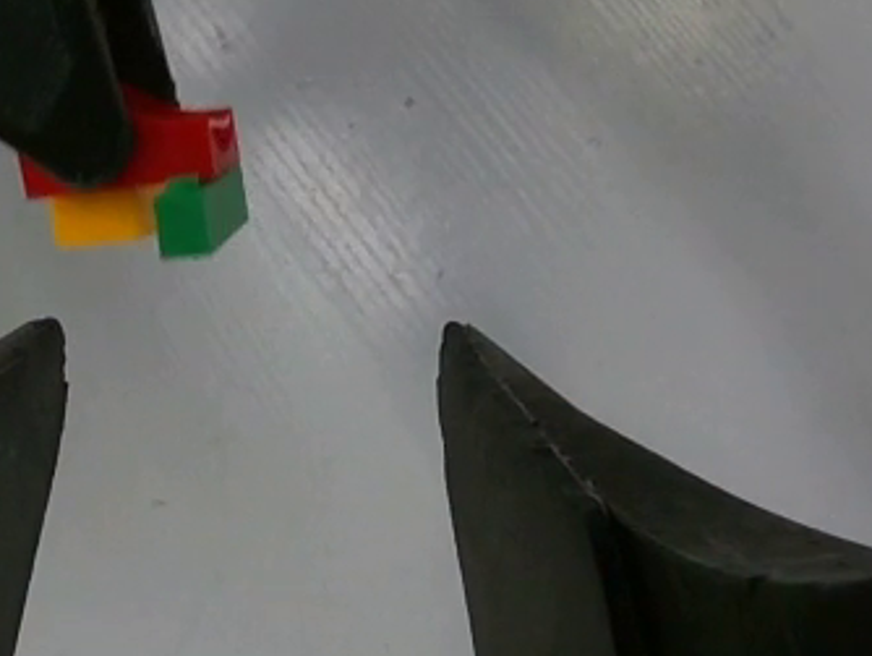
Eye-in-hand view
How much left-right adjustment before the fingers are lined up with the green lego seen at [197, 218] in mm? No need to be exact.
8 mm left

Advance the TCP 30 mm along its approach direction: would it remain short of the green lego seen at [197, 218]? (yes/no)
No

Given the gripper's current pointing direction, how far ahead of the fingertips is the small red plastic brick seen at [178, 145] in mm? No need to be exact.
About 29 mm

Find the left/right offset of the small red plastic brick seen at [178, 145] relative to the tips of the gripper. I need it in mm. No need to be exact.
11 mm left

